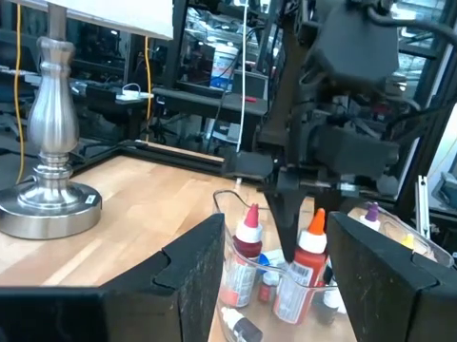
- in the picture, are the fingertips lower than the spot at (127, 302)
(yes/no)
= No
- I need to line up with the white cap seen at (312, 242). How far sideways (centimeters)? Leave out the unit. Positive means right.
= 4.6
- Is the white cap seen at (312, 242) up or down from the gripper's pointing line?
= down
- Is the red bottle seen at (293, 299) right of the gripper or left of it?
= right
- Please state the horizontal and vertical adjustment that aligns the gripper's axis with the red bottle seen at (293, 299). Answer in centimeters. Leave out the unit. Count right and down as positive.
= (3.3, 17.2)
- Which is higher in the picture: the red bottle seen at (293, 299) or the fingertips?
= The fingertips
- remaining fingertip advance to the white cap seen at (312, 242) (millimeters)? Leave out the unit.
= 150
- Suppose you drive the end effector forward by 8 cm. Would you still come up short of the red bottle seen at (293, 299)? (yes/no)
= Yes
